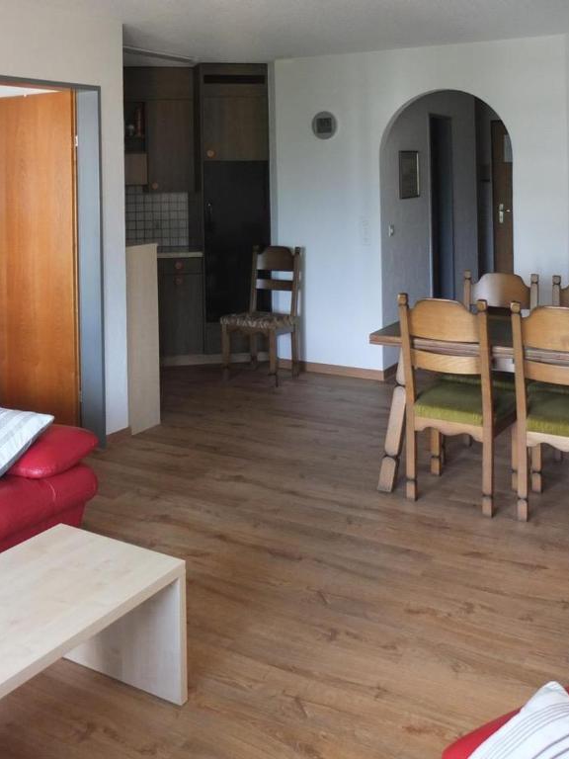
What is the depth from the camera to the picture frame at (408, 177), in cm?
710.2
